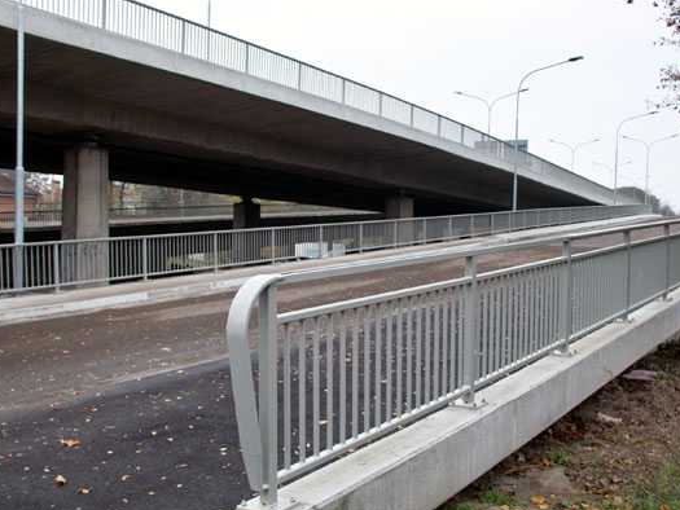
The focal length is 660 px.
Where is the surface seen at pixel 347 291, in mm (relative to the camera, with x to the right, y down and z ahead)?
(167, 781, 13960)

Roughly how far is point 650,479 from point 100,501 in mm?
3874

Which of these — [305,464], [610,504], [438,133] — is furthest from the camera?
[438,133]

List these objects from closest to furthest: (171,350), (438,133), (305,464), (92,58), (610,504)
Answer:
(305,464) < (610,504) < (171,350) < (92,58) < (438,133)

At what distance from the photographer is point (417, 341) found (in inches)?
158

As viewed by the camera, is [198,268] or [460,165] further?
[460,165]

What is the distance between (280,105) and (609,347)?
17250 mm

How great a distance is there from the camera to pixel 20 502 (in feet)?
13.4

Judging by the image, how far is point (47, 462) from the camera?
473 centimetres

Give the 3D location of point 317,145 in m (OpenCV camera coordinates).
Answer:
(-0.97, -4.84, 29.25)

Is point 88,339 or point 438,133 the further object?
point 438,133

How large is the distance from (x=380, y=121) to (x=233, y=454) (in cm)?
2318

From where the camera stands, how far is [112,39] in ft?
54.3

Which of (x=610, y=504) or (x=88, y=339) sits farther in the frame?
(x=88, y=339)

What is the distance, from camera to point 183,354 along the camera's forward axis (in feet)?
27.7

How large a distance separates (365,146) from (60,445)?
25.9m

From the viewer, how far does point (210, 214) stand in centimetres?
6002

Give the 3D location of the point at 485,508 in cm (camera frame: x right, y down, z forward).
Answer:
(100, 175, 452)

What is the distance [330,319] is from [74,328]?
28.3ft

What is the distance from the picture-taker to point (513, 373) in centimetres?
559

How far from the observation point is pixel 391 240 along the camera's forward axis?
80.0 ft

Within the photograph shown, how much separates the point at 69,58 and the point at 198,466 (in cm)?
1511

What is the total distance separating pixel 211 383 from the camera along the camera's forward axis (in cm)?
678
